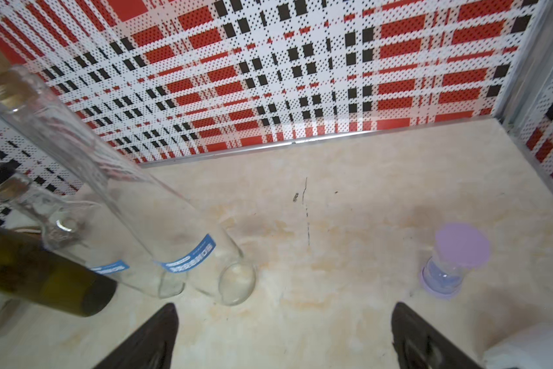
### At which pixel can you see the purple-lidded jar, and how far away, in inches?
column 454, row 261, 8.3 inches

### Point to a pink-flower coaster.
I'd need a view that shows the pink-flower coaster, and this one doesn't.

